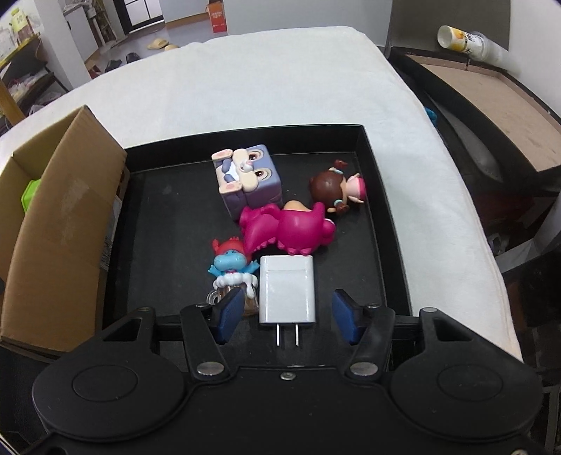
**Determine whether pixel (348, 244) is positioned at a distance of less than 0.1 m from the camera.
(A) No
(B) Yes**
A

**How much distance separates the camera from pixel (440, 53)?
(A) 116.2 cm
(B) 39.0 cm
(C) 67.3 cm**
B

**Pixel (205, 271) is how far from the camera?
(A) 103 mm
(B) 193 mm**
B

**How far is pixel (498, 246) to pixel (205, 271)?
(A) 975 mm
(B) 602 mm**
B

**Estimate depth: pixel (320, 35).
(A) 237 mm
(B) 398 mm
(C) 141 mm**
B

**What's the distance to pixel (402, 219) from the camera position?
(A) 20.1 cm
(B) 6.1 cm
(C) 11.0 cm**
A

